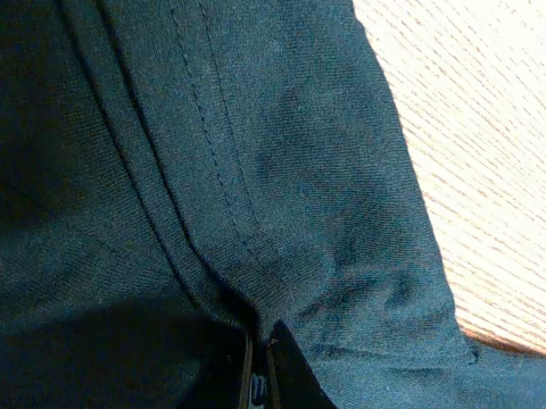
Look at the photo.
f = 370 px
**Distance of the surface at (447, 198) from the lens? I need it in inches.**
5.1 in.

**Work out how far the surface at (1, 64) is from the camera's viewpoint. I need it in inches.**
2.7 in.

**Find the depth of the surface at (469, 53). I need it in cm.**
12.5 cm.

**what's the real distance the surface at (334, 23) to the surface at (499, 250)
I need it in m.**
0.112 m.

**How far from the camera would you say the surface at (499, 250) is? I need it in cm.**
14.9 cm.

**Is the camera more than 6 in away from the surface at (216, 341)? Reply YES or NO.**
NO.

